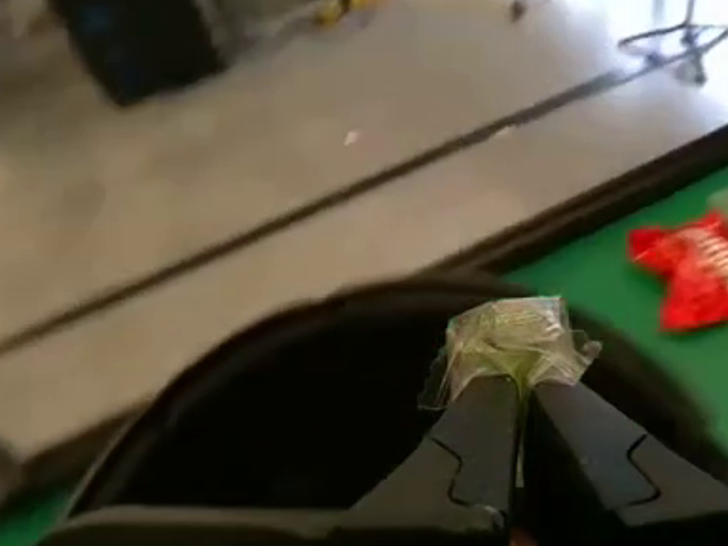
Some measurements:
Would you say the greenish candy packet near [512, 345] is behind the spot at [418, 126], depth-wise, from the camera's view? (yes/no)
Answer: no
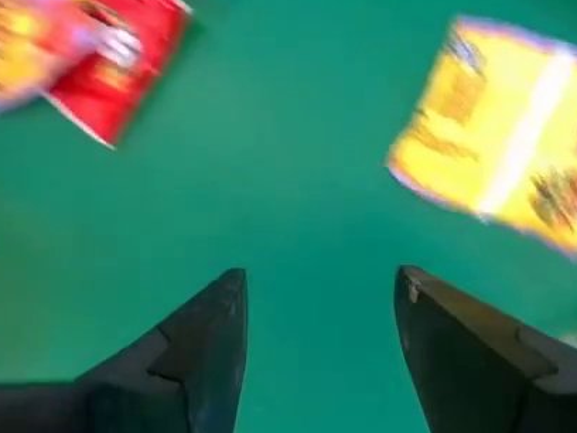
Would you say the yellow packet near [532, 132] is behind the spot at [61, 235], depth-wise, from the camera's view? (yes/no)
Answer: no
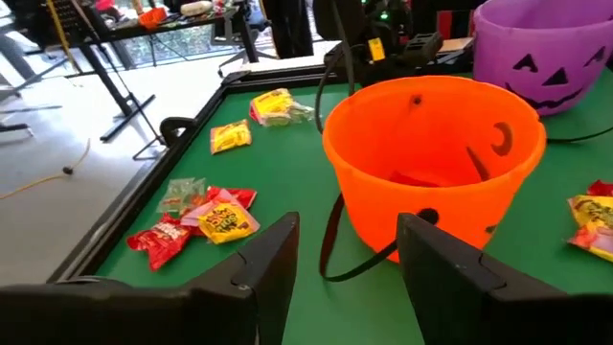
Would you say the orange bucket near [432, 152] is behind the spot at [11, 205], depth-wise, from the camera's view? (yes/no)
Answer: no
